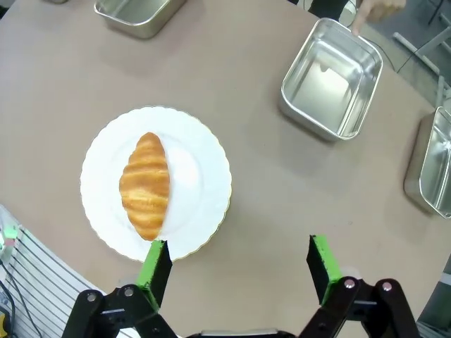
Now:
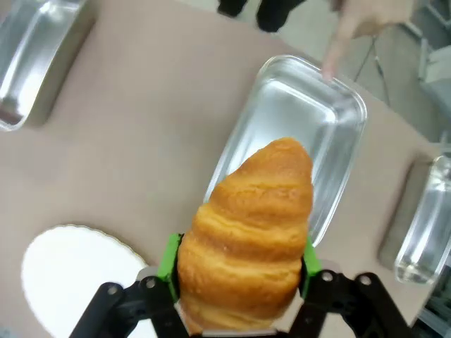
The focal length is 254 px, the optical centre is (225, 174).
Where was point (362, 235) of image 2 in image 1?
[388, 164]
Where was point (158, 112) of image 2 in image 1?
[242, 46]
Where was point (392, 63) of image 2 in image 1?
hidden
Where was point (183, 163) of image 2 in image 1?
[256, 79]
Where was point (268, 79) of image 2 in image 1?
[316, 39]
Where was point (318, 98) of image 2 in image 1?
[349, 56]
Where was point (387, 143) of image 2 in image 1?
[400, 98]
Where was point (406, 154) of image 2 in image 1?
[416, 110]
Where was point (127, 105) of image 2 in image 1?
[220, 39]
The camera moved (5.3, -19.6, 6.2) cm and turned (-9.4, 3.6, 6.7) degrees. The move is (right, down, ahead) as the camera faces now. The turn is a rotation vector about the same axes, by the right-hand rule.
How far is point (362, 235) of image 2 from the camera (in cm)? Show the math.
Same point in image 1: (388, 164)
Lens distortion: too large to triangulate
Depth by eye ≈ 31.6 cm
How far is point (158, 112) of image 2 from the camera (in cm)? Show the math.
Same point in image 1: (242, 46)
Lens distortion: too large to triangulate
Depth by eye ≈ 27.7 cm
